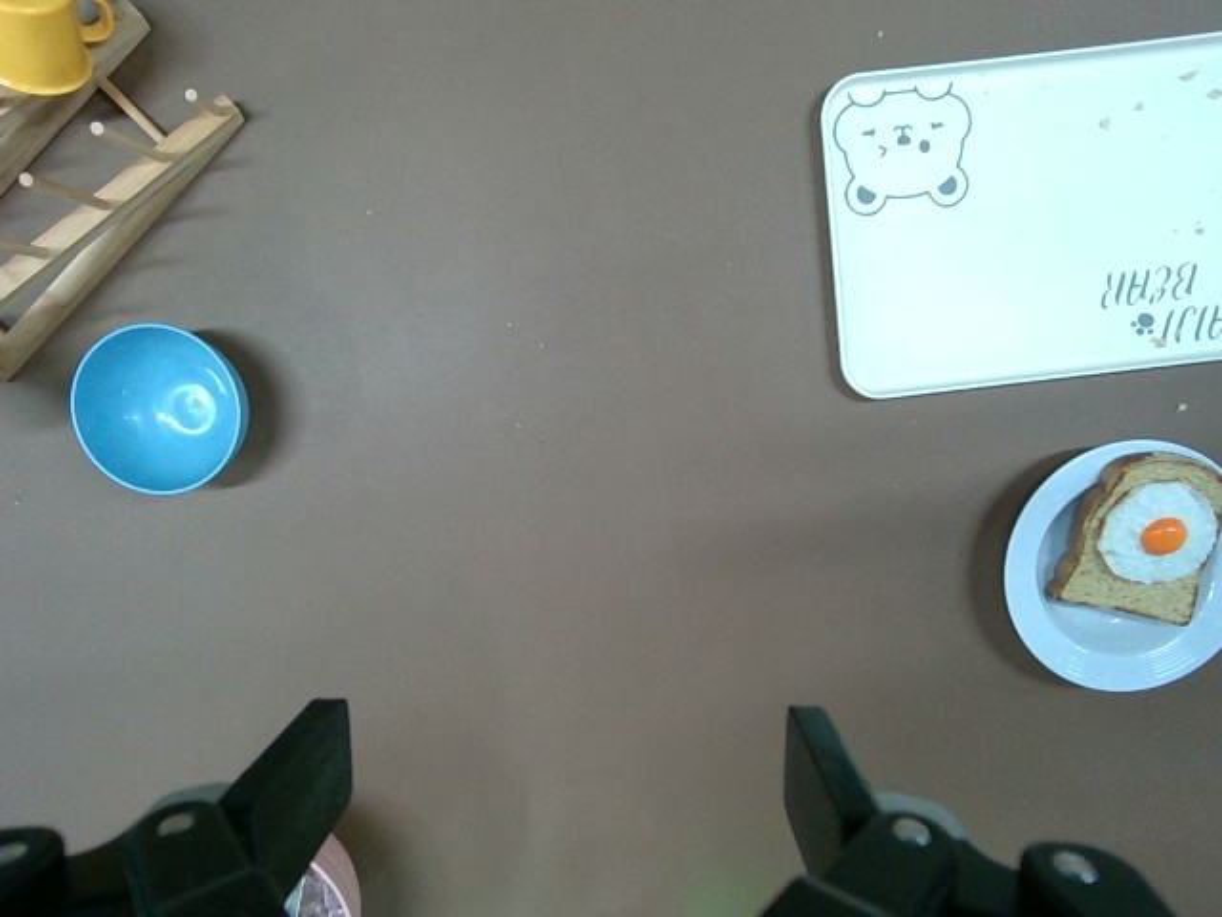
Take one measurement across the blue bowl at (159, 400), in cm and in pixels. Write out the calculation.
Physical size: about 13.6 cm
Edge pixels: (120, 483), (194, 336)
Apparent size = sqrt((194 - 120)^2 + (483 - 336)^2) = 165 px
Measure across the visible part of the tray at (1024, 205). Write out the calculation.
Physical size: about 26.7 cm
Edge pixels: (1015, 58), (1051, 376)
Apparent size = sqrt((1051 - 1015)^2 + (376 - 58)^2) = 320 px
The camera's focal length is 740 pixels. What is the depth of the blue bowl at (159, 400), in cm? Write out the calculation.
Depth = focal length * physical size / apparent size = 740 * 13.6 / 165 = 61.0 cm
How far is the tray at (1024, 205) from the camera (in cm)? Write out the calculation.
Depth = focal length * physical size / apparent size = 740 * 26.7 / 320 = 61.7 cm
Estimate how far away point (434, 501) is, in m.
0.65
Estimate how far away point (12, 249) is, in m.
0.55
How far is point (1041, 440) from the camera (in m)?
0.65
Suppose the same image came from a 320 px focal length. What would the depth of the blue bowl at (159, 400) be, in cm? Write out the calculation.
Depth = focal length * physical size / apparent size = 320 * 13.6 / 165 = 26.4 cm
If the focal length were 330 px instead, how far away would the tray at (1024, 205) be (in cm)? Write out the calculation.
Depth = focal length * physical size / apparent size = 330 * 26.7 / 320 = 27.5 cm
